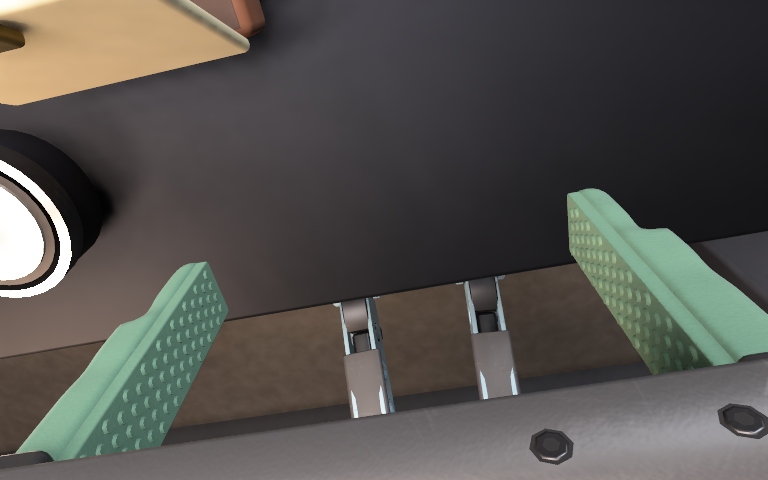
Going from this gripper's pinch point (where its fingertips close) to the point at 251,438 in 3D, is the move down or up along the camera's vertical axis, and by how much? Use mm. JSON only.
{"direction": "down", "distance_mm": 22}

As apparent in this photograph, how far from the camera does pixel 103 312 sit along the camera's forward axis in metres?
0.50

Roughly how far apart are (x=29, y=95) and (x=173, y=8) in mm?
164

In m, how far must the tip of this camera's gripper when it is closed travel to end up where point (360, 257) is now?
0.31

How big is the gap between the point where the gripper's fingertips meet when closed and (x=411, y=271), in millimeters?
320

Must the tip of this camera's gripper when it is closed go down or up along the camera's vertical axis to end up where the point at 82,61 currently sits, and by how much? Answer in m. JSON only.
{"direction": "up", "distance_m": 0.106}

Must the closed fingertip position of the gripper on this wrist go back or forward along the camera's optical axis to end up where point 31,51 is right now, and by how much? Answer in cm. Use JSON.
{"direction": "forward", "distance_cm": 9.3}

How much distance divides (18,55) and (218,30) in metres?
0.10

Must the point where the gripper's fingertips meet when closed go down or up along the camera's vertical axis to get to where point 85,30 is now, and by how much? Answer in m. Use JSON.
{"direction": "up", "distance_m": 0.105}

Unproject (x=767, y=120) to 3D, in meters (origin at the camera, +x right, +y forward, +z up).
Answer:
(0.311, 0.395, 0.097)

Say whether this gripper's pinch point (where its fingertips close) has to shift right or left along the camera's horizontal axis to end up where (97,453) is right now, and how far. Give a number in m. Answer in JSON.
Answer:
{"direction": "left", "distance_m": 0.056}

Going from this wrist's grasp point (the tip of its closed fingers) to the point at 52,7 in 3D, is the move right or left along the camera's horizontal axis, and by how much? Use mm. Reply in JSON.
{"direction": "left", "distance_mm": 138}

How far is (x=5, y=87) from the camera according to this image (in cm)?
29.4

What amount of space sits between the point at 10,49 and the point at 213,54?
0.12 m

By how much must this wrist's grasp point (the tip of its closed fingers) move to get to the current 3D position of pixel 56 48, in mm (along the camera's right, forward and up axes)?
(-167, 95, 102)

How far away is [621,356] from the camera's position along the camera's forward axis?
1.56 metres

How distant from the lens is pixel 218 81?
387 millimetres

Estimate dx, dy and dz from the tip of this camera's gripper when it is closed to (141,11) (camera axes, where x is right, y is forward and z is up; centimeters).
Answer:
(-11.2, 7.1, 11.0)

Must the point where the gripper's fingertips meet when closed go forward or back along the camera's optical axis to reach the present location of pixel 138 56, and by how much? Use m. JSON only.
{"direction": "forward", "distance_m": 0.133}

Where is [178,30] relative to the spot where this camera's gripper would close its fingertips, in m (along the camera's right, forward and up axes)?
(-0.109, 0.104, 0.115)
